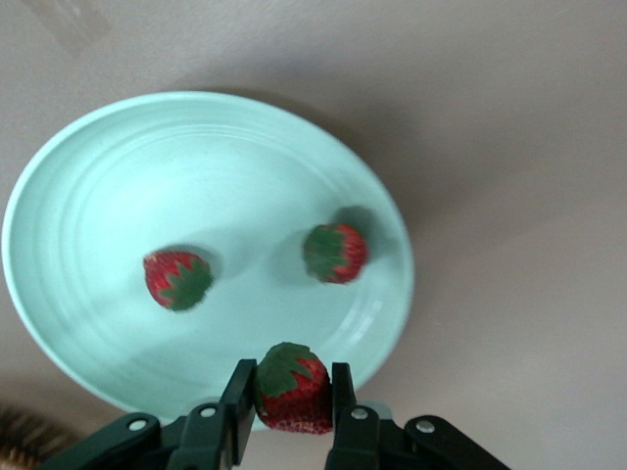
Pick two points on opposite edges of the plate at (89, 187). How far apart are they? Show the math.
Physical span ≈ 19.2 cm
Edges: (7, 285), (400, 215)
Span in the image = √((400 - 7)² + (285 - 215)²) = 399 px
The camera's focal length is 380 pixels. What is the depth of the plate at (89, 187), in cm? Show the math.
Depth = focal length × physical span / span in the image = 380 × 19.2 / 399 = 18.3 cm
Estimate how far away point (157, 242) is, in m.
0.202
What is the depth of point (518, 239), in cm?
21.7
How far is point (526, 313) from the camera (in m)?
0.241
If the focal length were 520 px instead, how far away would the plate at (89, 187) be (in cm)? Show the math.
Depth = focal length × physical span / span in the image = 520 × 19.2 / 399 = 25.0 cm
